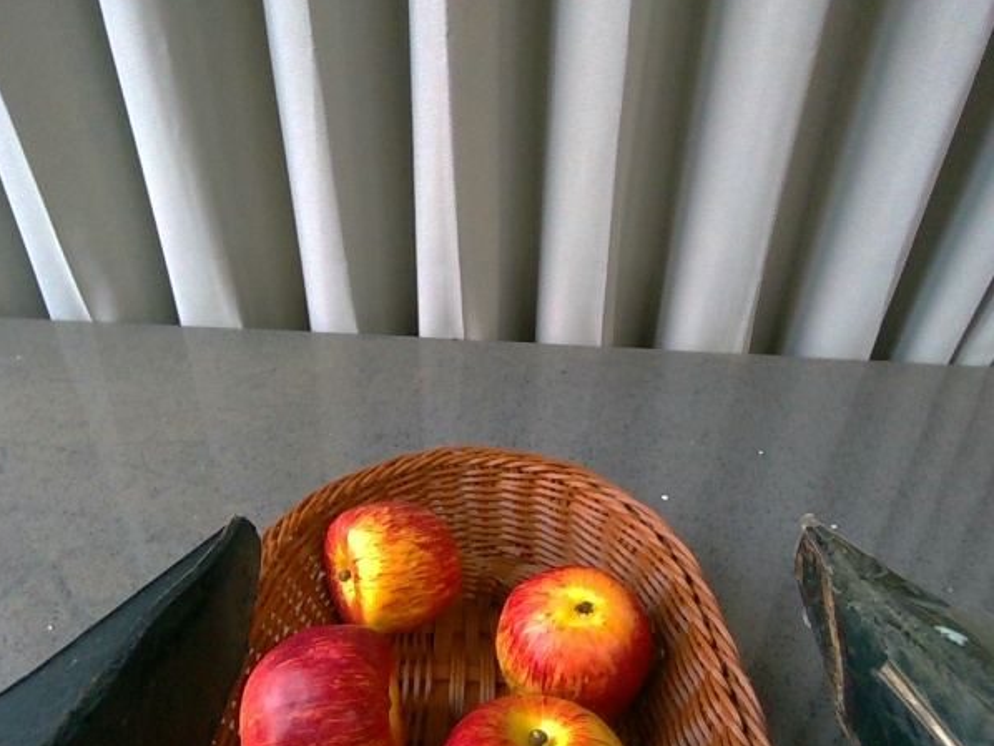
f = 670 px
end effector tip to the wicker basket at <526, 514> distance - 30.0 cm.
measured fingertip distance to the apple at <319, 730> - 17.4 cm.
